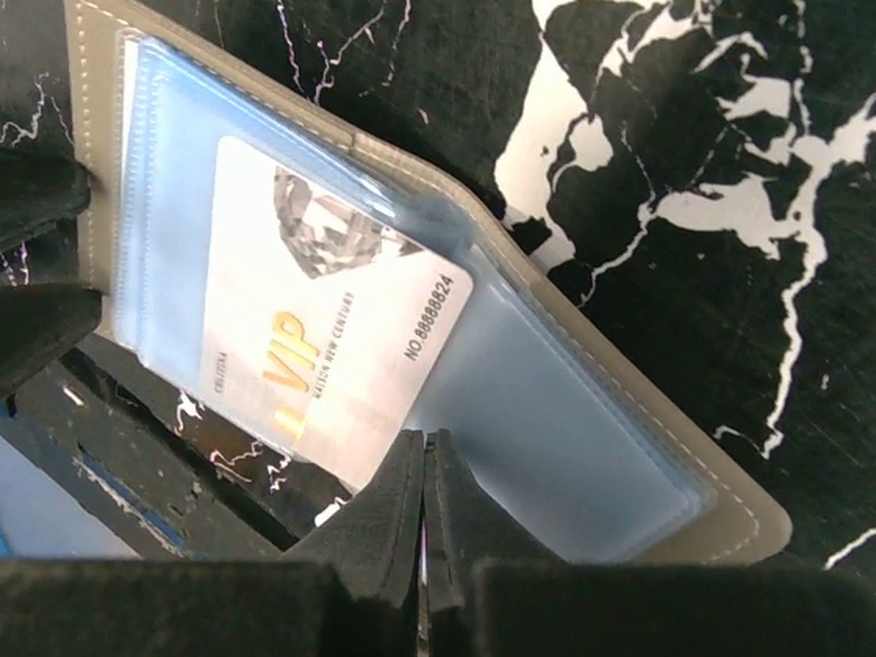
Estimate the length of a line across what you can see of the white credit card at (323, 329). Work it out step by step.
Actual span ≈ 5.4 cm
Endpoints: (209, 266), (421, 384)
Apparent span = √((421 − 209)² + (384 − 266)²) = 243 px
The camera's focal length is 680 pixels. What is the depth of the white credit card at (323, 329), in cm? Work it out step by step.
Depth = focal length × actual span / apparent span = 680 × 5.4 / 243 = 15.1 cm
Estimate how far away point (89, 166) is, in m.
0.152
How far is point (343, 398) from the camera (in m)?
0.157
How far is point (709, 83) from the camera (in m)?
0.094
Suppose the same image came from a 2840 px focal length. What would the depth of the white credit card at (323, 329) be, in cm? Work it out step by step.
Depth = focal length × actual span / apparent span = 2840 × 5.4 / 243 = 63.1 cm
